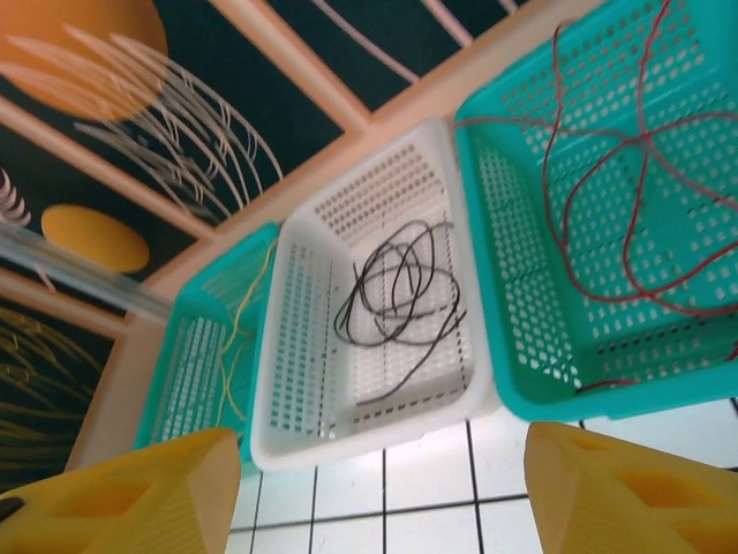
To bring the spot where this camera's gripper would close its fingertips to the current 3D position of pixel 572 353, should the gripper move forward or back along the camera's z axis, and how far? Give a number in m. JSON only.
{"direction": "forward", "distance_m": 0.281}

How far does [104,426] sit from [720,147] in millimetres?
949

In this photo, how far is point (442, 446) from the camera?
1.407 feet

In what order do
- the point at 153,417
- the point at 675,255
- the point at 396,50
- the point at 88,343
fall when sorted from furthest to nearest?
the point at 88,343 > the point at 153,417 > the point at 396,50 > the point at 675,255

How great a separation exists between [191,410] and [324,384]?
0.895ft

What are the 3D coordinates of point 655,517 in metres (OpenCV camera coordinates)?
(0.037, 0.030, 0.058)

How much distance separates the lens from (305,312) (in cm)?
56.8

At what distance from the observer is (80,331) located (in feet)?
2.723

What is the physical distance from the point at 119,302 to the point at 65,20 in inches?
21.19

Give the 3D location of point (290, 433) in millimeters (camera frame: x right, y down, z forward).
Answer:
(-81, 156, 469)

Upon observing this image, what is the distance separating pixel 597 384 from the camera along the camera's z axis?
341 mm

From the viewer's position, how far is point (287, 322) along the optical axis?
0.543 metres

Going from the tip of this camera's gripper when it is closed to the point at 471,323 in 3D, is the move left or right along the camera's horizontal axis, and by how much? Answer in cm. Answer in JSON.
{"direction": "right", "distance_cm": 7.5}

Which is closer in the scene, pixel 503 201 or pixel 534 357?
pixel 534 357

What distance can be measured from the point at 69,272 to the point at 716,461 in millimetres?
955

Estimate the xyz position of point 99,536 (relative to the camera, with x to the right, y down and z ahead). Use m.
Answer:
(-0.034, 0.032, 0.057)

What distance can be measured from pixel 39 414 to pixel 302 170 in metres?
0.587

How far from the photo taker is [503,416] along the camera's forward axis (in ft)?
1.320

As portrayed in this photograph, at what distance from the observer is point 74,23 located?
502mm

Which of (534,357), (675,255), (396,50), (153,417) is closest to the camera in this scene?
(534,357)

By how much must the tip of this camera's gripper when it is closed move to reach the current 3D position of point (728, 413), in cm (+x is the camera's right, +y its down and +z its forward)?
(23.7, 5.3, 20.7)

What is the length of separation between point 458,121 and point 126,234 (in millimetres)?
615

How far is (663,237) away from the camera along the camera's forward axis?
0.377 m

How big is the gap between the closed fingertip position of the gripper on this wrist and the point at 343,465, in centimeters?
43.8

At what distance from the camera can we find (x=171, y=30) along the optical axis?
0.506 m

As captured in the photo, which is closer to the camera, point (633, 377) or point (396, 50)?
point (633, 377)

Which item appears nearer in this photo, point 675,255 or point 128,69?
point 675,255
